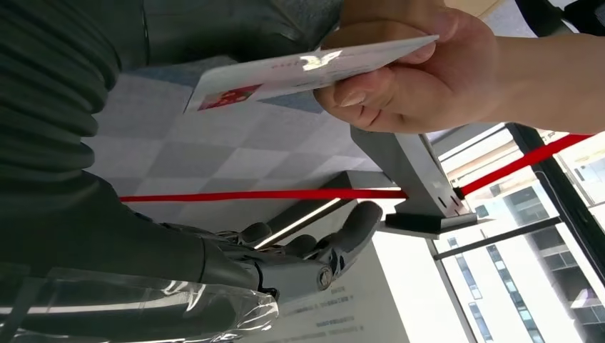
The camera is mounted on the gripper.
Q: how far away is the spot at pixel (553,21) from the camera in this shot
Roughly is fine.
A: The distance between the lens and the spot at pixel (553,21) is 29 in.
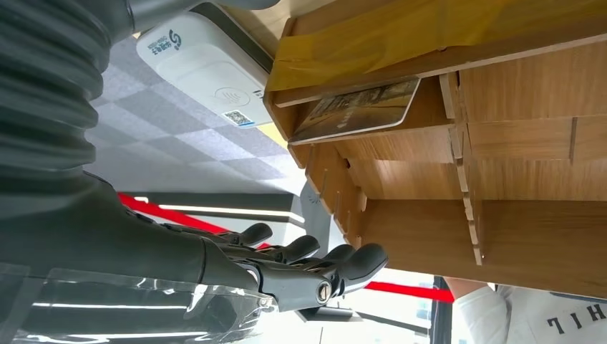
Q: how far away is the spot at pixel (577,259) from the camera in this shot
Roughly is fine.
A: The distance between the lens and the spot at pixel (577,259) is 8 in.
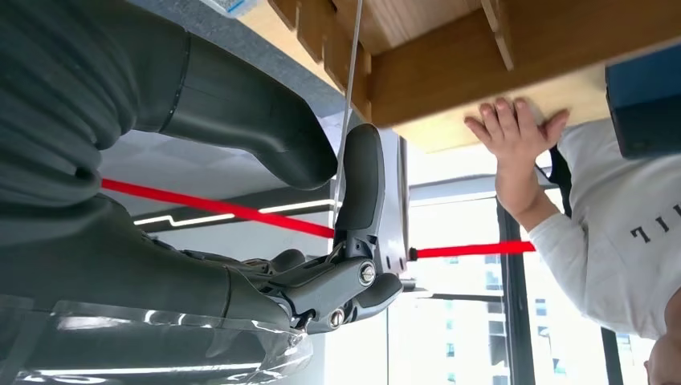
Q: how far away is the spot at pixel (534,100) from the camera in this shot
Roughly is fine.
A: The distance between the lens and the spot at pixel (534,100) is 18 in.
